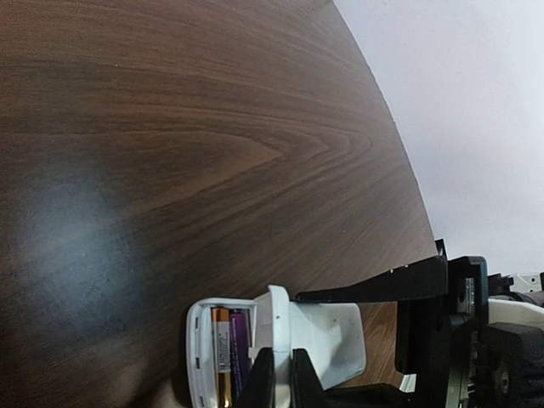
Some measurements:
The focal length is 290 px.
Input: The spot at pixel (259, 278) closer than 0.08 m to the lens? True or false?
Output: false
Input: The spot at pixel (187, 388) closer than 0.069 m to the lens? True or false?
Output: false
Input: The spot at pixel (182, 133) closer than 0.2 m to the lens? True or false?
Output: true
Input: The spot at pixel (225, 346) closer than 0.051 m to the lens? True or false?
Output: false
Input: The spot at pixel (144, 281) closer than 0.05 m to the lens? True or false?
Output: false
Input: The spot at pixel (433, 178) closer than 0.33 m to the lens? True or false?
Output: false
